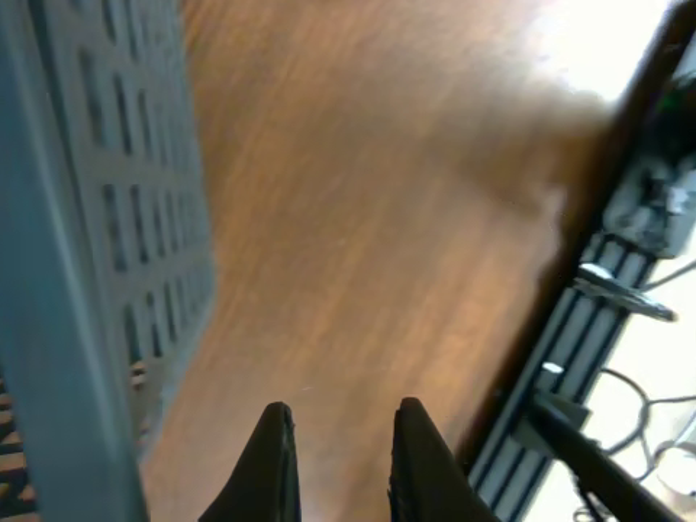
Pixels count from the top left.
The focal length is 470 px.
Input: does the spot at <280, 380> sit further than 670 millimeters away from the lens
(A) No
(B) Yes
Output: A
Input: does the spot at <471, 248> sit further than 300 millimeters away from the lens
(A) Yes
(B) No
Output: A
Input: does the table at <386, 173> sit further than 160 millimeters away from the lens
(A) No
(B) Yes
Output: B
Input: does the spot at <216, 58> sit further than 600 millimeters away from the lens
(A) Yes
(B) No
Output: B
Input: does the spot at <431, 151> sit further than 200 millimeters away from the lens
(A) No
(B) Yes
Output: B
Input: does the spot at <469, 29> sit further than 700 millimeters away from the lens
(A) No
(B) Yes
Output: A
